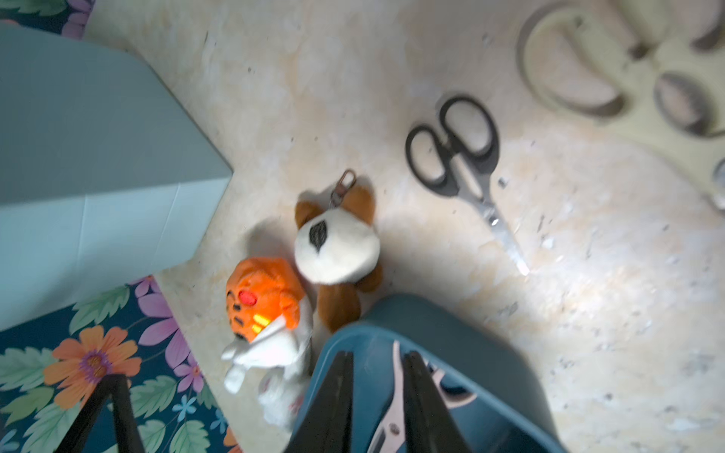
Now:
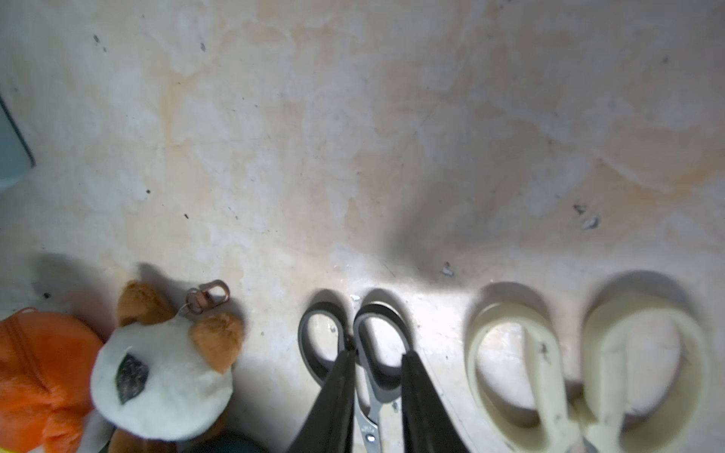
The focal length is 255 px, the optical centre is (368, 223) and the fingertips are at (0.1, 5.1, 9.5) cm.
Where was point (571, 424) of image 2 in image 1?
[641, 64]
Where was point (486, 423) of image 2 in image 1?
[582, 141]
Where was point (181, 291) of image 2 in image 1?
[327, 196]
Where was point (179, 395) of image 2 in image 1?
[348, 234]
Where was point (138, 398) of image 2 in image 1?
[325, 242]
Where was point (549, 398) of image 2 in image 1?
[606, 56]
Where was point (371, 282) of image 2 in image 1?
[440, 92]
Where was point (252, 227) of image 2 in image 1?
[354, 115]
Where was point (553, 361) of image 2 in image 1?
[591, 25]
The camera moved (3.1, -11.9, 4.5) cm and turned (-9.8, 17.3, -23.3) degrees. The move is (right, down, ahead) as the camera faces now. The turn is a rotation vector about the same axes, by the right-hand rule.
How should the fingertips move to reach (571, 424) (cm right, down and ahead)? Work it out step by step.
Match in image 1: (641, 64)
Lens distortion: small, but non-square pixels can throw off triangulation
Depth by eye ≈ 10.7 cm
Right of the camera ≈ 8.6 cm
Down from the camera ≈ 8.0 cm
Offset = (right, down, depth) − fingertips = (8.6, 8.0, 10.7) − (0.1, 5.1, 9.5) = (8.5, 2.9, 1.2) cm
Would the fingertips close on that exact spot? no
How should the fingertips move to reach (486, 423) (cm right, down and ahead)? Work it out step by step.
Match in image 1: (582, 141)
Lens distortion: small, but non-square pixels can throw off triangulation
Depth by eye ≈ 12.7 cm
Right of the camera ≈ 5.9 cm
Down from the camera ≈ 9.4 cm
Offset = (right, down, depth) − fingertips = (5.9, 9.4, 12.7) − (0.1, 5.1, 9.5) = (5.8, 4.3, 3.2) cm
Would the fingertips close on that exact spot? no
